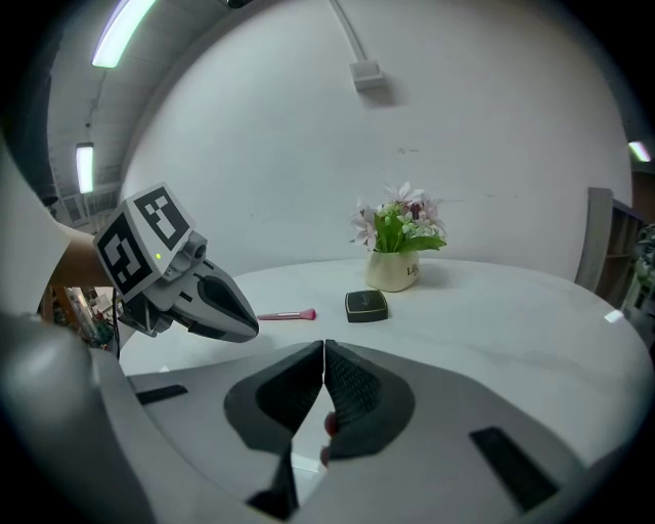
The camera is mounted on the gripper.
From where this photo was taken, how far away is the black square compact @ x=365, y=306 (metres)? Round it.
About 0.23m.
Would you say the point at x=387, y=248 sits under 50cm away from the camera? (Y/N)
Y.
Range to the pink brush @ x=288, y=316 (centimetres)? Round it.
About 26cm.
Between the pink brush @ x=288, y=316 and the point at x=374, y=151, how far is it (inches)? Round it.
About 19in.
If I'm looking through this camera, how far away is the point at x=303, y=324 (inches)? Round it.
About 9in.
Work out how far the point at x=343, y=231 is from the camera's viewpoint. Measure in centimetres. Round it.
About 49cm.
